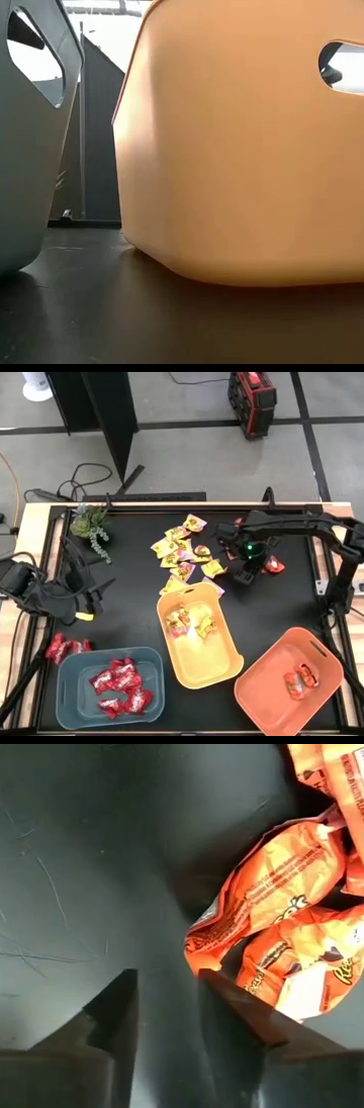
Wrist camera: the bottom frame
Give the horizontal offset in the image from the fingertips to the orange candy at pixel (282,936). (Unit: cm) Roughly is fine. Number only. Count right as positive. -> +5
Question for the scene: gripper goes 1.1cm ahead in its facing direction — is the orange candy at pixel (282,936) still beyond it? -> Yes
